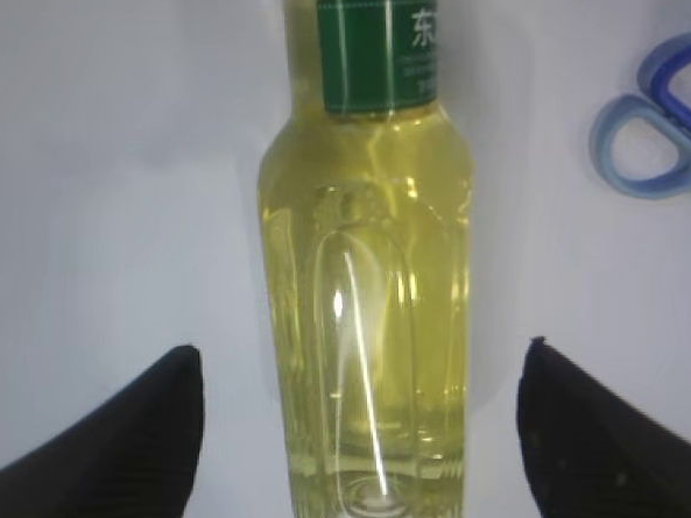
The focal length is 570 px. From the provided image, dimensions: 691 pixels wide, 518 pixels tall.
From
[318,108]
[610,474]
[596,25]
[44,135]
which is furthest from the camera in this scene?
[44,135]

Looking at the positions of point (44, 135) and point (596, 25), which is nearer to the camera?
point (596, 25)

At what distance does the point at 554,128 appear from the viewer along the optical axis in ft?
0.598

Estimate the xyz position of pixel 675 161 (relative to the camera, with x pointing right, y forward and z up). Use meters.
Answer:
(0.104, 0.180, 0.031)

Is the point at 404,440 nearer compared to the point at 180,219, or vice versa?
the point at 404,440

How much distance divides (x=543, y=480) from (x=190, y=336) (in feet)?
0.554

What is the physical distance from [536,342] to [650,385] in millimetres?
45

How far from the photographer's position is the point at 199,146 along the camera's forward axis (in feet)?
0.670

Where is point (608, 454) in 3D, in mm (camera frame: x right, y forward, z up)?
(37, 83, -28)

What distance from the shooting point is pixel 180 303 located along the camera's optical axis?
9.27 inches

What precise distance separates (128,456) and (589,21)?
165mm

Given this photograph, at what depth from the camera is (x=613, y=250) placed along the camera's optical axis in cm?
19.7

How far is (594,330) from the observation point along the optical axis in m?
0.211

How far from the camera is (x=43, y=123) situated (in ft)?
0.691

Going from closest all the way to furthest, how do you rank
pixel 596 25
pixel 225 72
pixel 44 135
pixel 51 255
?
pixel 596 25, pixel 225 72, pixel 44 135, pixel 51 255

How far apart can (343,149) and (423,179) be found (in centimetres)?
2.2

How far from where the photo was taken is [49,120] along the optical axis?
21.0cm

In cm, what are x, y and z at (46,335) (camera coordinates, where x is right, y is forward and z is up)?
(-13.0, 25.5, -3.3)

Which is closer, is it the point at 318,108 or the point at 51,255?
the point at 318,108

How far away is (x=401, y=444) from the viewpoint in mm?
179

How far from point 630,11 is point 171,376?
15.9 centimetres

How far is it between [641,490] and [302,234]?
0.312ft

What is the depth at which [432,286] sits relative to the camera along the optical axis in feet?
0.532
